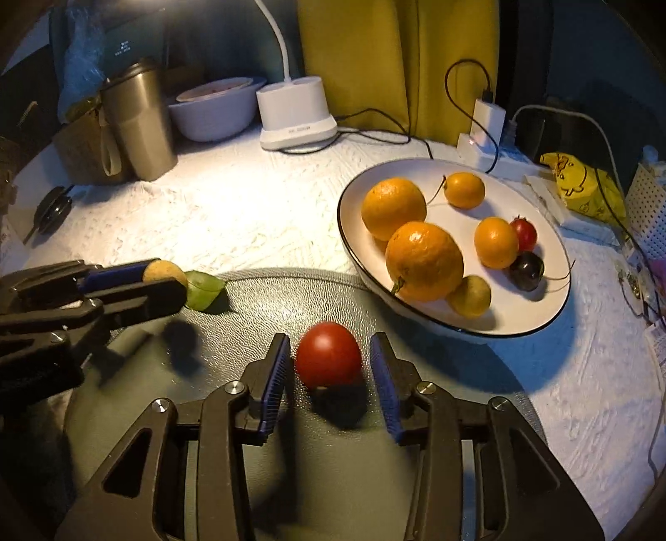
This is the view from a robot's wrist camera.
- Length of the straight line joining the red tomato seen at (328, 355) and the white plate seen at (513, 309)?
Options: 7.7 cm | 4.9 cm | 12.0 cm
- 12.0 cm
- Grasp planning: width of the red tomato?
Options: 0.9 cm | 5.1 cm | 1.6 cm | 2.9 cm
- 2.9 cm
- Need depth of the steel tumbler from the camera.
Options: 79.1 cm | 10.2 cm | 20.2 cm | 39.9 cm
- 20.2 cm
- The red tomato is how far from the camera?
Options: 5.7 cm | 10.3 cm
- 10.3 cm
- How distant is the steel tumbler seen at (140, 125) from the mat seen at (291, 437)?
Options: 68.8 cm | 16.7 cm | 33.9 cm
- 33.9 cm
- Depth-wise, the green leaf or the white bowl: which comes first?
Options: the white bowl | the green leaf
- the green leaf
